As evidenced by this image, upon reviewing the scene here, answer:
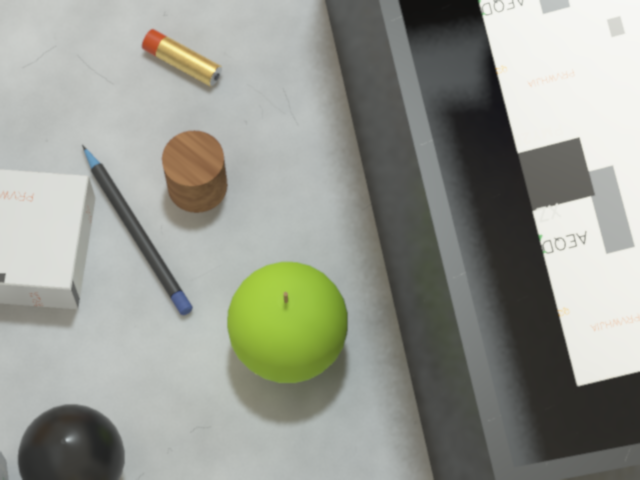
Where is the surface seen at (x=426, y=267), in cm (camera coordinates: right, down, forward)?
(5.0, 1.3, 79.0)

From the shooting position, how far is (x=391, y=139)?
2.743 feet

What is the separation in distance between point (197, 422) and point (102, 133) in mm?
192

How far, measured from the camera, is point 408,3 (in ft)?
3.416

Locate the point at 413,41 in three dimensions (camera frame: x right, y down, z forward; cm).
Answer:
(5.7, -12.1, 103.0)

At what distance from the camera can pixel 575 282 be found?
0.793 m

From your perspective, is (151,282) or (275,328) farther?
(151,282)

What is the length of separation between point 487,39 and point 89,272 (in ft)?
0.921

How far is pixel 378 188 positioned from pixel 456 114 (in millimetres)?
101

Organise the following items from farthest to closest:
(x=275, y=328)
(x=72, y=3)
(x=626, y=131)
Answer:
(x=72, y=3)
(x=275, y=328)
(x=626, y=131)

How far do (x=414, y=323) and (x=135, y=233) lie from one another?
0.619ft

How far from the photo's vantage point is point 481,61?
1.024 metres

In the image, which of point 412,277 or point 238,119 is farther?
point 238,119

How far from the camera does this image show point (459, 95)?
3.328 ft

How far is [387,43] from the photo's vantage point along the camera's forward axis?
2.579ft

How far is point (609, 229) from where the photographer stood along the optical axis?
79.6 centimetres

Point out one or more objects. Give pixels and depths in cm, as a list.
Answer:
- cylinder (195,171): 95.8 cm
- pen (139,234): 97.3 cm

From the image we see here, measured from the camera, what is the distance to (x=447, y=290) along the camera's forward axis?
0.734 meters
